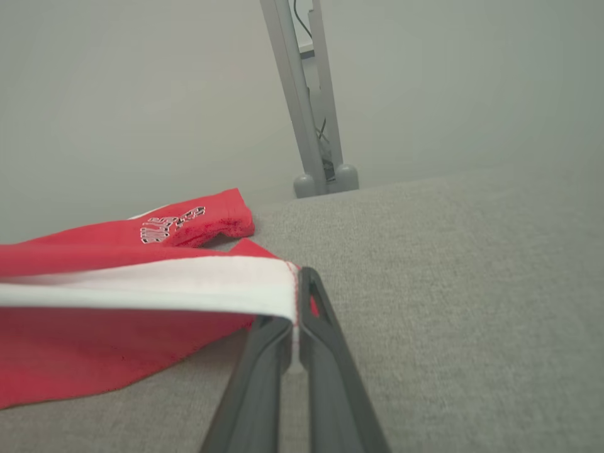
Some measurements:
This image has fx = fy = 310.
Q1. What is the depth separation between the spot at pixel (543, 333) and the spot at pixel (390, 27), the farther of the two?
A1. The spot at pixel (390, 27) is 30.0 centimetres farther back.

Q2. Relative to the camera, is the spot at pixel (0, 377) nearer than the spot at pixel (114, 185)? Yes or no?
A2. Yes

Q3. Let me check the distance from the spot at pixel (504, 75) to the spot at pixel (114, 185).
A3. That's roughly 66.8 centimetres.

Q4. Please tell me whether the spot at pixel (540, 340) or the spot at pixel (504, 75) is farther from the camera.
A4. The spot at pixel (504, 75), by depth.

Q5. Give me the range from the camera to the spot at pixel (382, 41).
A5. 44.0 centimetres from the camera.

